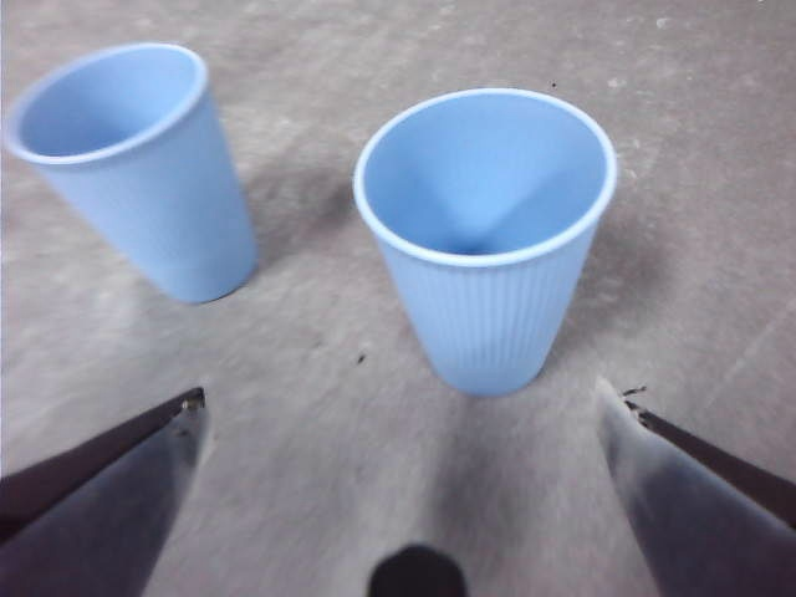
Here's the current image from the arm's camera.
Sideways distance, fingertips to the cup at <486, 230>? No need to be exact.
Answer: 0.04 meters right.
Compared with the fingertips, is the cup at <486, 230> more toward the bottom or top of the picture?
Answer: The cup at <486, 230> is closer to the top edge than the fingertips.
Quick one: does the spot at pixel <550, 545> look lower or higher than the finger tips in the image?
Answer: The spot at pixel <550, 545> is lower in the image.
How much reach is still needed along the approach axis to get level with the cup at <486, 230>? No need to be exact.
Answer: I'd say 0.13 meters.
